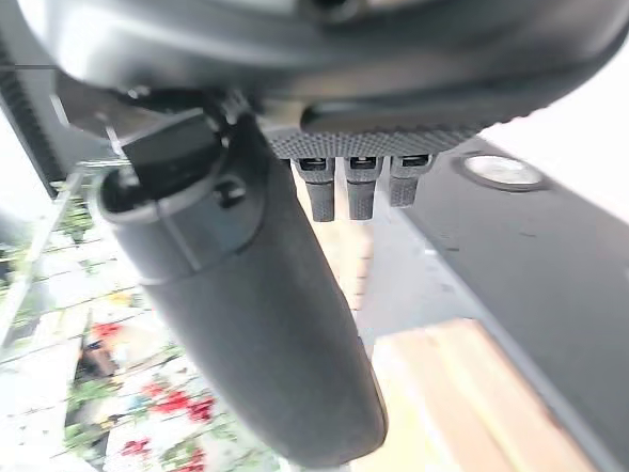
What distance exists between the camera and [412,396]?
359 mm

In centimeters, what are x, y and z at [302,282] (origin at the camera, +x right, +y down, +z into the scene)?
(-0.2, 0.9, 6.2)

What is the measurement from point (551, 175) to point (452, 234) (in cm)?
32.5

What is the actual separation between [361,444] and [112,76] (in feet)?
0.31

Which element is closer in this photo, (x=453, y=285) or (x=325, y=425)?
(x=325, y=425)

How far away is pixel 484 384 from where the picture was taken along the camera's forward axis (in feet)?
1.19

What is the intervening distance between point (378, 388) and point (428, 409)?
1.026 ft

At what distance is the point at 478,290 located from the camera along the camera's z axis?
0.45 m

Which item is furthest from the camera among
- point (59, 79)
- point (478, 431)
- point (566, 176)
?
point (566, 176)

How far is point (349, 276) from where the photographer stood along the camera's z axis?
0.72 metres

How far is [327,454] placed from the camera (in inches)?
3.08

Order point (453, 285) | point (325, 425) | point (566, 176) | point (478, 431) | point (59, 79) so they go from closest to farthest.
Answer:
point (59, 79), point (325, 425), point (478, 431), point (453, 285), point (566, 176)

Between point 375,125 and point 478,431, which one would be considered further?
point 478,431

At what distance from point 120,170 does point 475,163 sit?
863 millimetres

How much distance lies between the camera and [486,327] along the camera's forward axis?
16.05 inches

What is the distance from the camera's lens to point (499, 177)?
729mm

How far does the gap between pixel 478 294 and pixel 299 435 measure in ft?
1.45

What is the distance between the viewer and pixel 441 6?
1.62 inches

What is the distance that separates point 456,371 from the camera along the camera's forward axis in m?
0.38

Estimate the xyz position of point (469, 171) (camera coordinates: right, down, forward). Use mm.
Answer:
(362, -152, 756)

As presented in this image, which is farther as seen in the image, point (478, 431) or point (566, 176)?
point (566, 176)

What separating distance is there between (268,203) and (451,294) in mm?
474

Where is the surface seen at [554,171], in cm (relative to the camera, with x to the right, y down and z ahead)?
(51.0, -13.7, 68.2)
